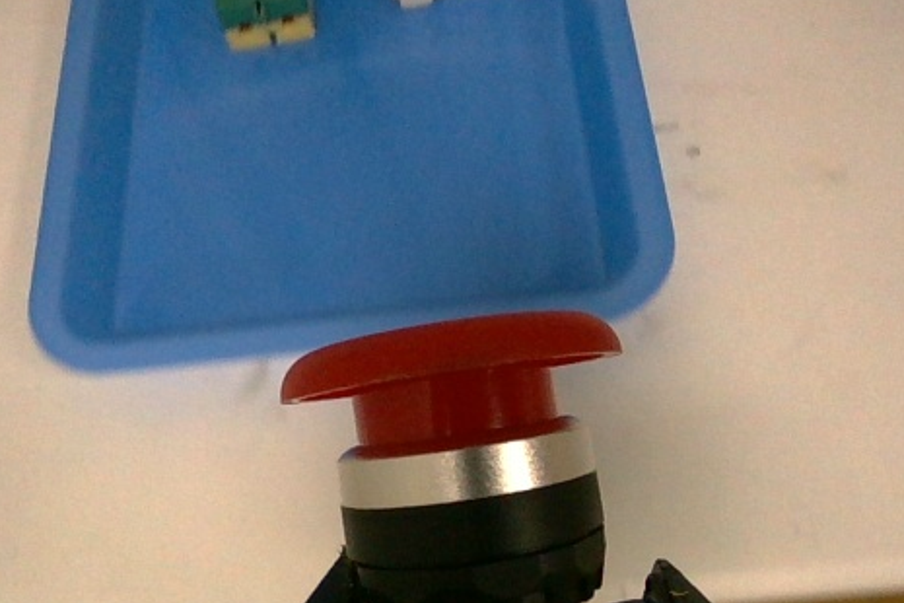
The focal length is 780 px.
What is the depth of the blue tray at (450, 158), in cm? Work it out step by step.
Real span ≈ 24.5 cm
Edge pixels: (53, 141), (652, 141)
Span in pixels = 652 - 53 = 599 px
Distance from the camera = focal length * real span / span in pixels = 780 * 24.5 / 599 = 31.9 cm
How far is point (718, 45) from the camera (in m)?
0.335
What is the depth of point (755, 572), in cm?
26.6
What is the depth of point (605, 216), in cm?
30.9
